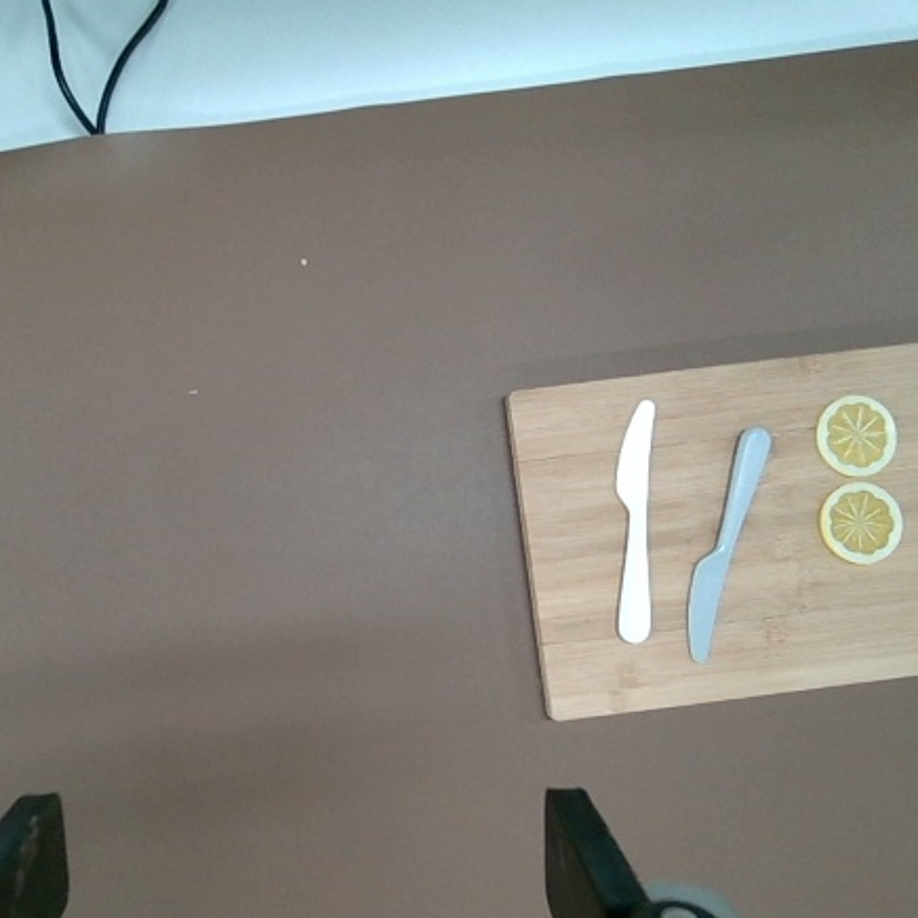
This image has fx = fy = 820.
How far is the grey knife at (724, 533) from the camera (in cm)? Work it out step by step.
Actual size ≈ 16.2 cm
Edges: (690, 646), (757, 429)
Size in the image = √((757 - 690)² + (646 - 429)²) = 227 px
Depth = focal length · actual size / size in the image = 820 · 16.2 / 227 = 58.5 cm
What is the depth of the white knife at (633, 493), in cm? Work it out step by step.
Actual size ≈ 16.5 cm
Edges: (632, 643), (635, 411)
Size in the image = √((635 - 632)² + (643 - 411)²) = 232 px
Depth = focal length · actual size / size in the image = 820 · 16.5 / 232 = 58.3 cm
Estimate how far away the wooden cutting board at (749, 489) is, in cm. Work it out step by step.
Actual size ≈ 23.7 cm
Edges: (734, 364), (775, 692)
Size in the image = √((775 - 734)² + (692 - 364)²) = 331 px
Depth = focal length · actual size / size in the image = 820 · 23.7 / 331 = 58.7 cm
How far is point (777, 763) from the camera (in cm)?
58.5
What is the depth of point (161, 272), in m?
0.610
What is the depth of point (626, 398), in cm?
58.5
